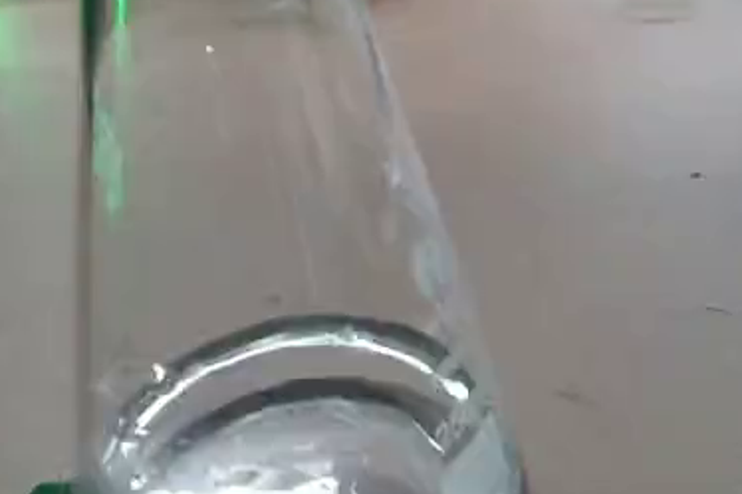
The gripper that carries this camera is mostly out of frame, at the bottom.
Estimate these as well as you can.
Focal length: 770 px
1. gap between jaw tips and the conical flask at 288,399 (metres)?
0.022 m
